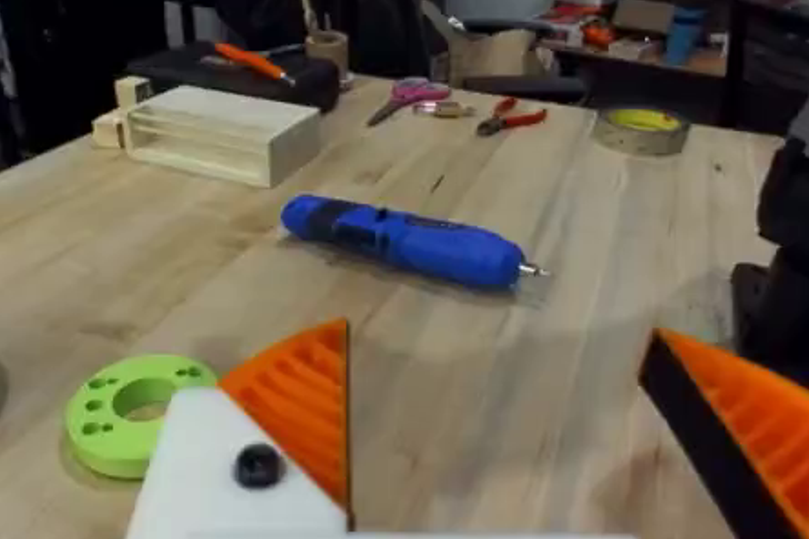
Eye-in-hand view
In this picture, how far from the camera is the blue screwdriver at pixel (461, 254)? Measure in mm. 504 millimeters.
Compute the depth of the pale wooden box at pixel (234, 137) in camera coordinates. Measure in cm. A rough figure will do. 69 centimeters.
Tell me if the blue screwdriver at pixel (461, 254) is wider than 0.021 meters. Yes.
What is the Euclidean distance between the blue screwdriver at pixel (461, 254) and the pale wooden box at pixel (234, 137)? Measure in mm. 302 millimeters.
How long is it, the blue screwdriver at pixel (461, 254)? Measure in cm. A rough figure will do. 22 centimeters.
